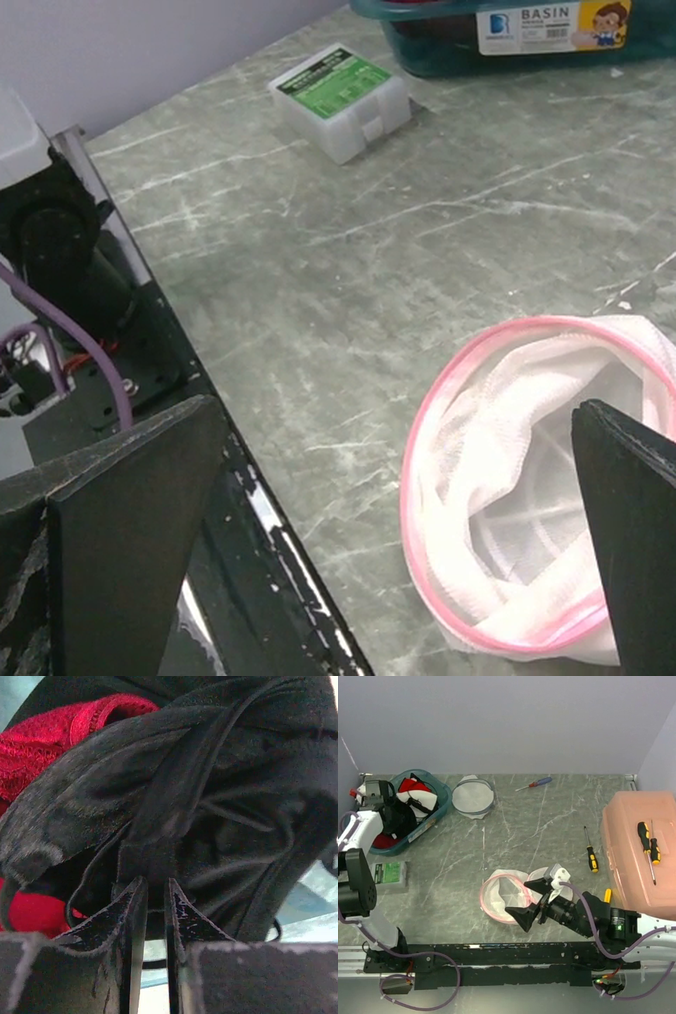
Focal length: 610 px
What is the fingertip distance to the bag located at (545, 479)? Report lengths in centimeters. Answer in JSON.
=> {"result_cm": 22.3}
